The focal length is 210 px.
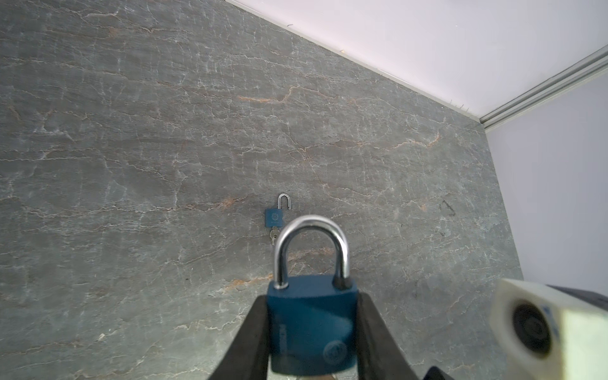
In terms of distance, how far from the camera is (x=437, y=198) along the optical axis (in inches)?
18.51

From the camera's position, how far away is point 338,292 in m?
0.086

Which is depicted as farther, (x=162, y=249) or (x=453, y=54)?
(x=453, y=54)

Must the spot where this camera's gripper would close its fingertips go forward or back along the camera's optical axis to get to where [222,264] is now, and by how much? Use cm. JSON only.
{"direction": "forward", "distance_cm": 17.7}

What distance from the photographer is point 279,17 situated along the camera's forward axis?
0.445 meters

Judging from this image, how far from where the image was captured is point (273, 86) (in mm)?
386

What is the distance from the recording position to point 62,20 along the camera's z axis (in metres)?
0.285

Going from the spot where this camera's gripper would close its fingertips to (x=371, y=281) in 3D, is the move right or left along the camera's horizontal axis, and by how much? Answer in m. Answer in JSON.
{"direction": "right", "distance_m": 0.104}

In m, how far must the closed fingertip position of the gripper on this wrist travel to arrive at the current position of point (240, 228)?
0.219

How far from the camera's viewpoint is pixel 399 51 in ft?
1.670

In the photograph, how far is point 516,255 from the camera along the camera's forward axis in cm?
52.1

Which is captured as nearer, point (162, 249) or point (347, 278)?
point (347, 278)

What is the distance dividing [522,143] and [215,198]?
791mm

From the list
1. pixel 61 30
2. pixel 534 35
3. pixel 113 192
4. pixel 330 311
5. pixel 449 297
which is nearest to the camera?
pixel 330 311

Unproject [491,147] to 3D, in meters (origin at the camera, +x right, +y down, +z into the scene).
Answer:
(0.554, -0.112, 0.645)

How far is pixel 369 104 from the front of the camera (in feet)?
1.558

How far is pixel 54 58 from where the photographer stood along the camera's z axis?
10.57 inches

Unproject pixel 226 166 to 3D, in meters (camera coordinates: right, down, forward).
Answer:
(-0.118, -0.028, 0.311)

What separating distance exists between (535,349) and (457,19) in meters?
0.569

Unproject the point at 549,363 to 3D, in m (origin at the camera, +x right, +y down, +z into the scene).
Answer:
(0.102, 0.070, 0.090)

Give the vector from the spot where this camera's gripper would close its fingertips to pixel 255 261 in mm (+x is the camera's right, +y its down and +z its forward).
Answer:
(-70, 43, 194)

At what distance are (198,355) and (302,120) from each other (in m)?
0.345

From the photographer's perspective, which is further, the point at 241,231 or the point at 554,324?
the point at 241,231

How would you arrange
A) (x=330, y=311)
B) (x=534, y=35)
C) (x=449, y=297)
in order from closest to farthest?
(x=330, y=311)
(x=449, y=297)
(x=534, y=35)

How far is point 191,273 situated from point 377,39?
0.559m

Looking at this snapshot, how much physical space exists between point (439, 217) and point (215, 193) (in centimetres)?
43.9

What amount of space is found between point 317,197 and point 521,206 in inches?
22.94
